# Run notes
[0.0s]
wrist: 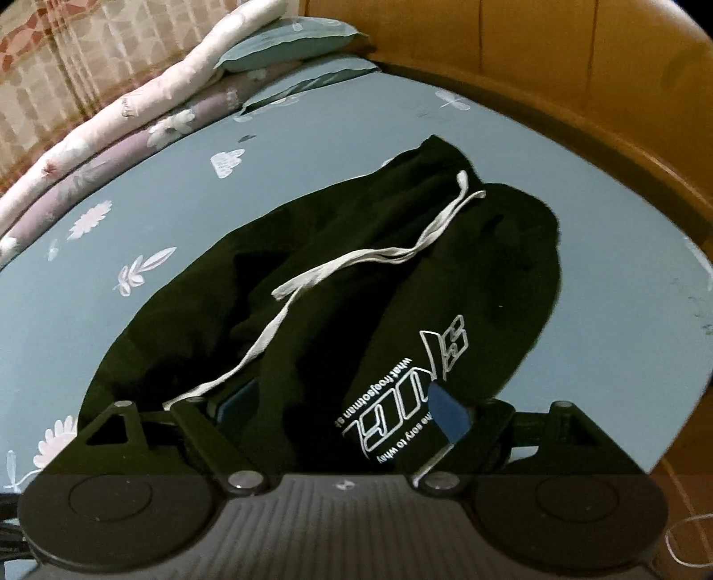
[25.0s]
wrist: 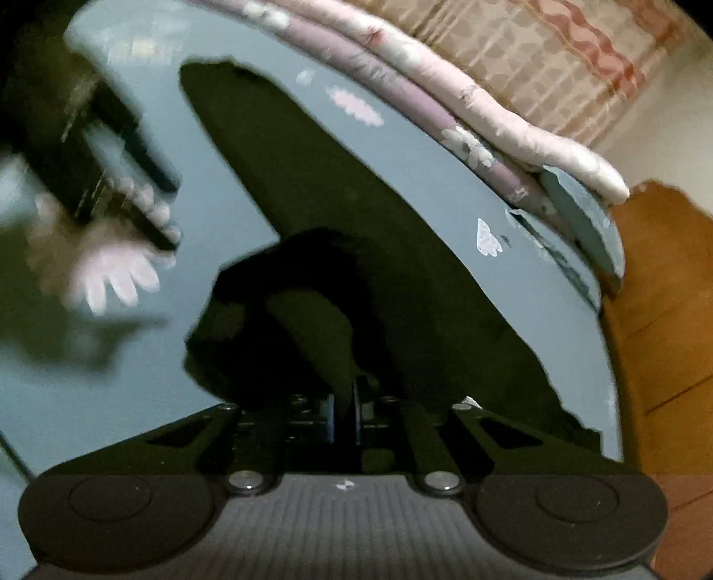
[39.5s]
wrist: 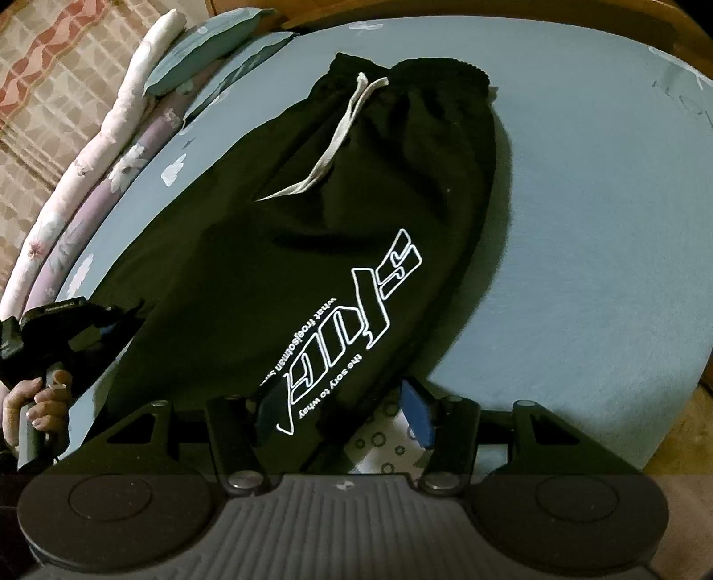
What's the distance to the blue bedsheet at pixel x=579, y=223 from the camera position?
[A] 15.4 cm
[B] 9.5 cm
A
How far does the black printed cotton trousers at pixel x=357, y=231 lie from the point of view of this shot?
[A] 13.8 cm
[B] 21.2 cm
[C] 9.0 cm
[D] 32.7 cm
B
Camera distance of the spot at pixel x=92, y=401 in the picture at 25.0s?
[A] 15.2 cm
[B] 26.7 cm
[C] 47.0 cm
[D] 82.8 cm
A
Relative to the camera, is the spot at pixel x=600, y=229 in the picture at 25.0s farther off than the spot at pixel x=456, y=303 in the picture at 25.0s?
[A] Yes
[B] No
A
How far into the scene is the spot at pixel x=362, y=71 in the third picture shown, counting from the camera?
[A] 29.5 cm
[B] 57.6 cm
A
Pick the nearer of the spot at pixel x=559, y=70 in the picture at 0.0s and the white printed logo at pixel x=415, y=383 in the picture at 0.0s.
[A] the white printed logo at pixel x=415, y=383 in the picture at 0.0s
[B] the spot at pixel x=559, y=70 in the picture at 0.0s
A
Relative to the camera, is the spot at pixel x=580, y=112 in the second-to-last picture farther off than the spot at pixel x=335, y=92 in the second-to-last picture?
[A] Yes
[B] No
A
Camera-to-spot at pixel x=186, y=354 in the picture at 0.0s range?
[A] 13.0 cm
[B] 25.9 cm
B
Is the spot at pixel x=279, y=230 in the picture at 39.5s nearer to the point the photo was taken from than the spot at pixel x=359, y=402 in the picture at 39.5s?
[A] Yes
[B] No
B
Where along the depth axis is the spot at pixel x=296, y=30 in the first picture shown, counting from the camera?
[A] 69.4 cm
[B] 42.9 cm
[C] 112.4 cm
A
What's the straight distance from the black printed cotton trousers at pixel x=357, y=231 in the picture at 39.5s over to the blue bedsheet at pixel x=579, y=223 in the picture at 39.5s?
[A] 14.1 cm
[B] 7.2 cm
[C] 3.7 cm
A
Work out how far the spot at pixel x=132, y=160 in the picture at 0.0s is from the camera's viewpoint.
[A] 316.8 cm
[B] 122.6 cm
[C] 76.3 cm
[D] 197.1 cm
C
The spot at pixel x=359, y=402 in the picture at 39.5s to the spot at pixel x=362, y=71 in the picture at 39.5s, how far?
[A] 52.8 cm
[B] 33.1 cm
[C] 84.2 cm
B
